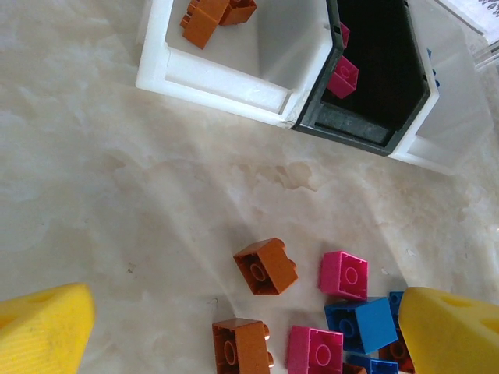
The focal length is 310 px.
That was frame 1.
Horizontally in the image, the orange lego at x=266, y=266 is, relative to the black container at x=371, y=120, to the left.
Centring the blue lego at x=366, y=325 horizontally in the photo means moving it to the left.
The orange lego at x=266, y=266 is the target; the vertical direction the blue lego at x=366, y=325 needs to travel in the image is up.
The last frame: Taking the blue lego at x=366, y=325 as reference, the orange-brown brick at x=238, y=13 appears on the left side in the photo.
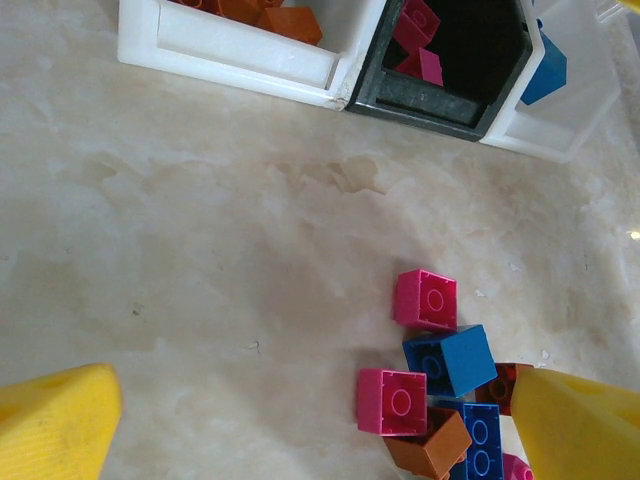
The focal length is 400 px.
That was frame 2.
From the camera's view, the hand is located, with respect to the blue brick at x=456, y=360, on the left.
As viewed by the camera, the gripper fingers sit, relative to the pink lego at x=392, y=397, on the left.
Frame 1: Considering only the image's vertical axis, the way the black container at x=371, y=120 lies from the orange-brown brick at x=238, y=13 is down.
